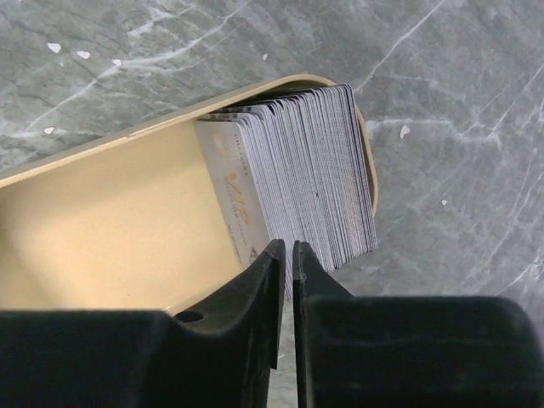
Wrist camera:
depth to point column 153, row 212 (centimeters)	19
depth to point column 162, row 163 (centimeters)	19
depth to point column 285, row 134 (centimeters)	15
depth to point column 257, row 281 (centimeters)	10
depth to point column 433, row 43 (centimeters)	25
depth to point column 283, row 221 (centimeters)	16
